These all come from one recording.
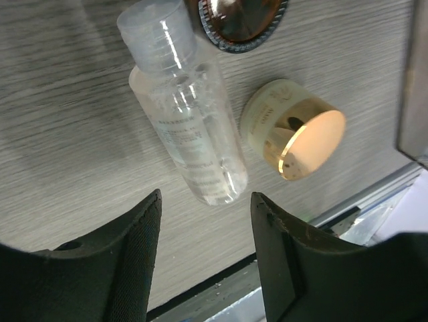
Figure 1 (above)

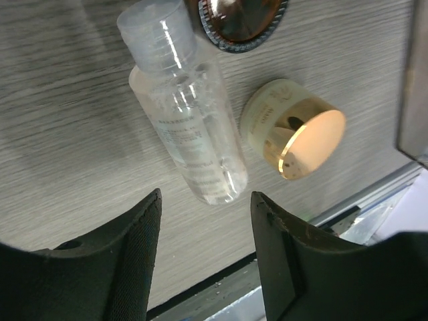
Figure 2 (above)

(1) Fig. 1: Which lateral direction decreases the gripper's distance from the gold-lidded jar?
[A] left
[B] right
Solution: B
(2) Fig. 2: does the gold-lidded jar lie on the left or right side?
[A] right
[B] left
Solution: A
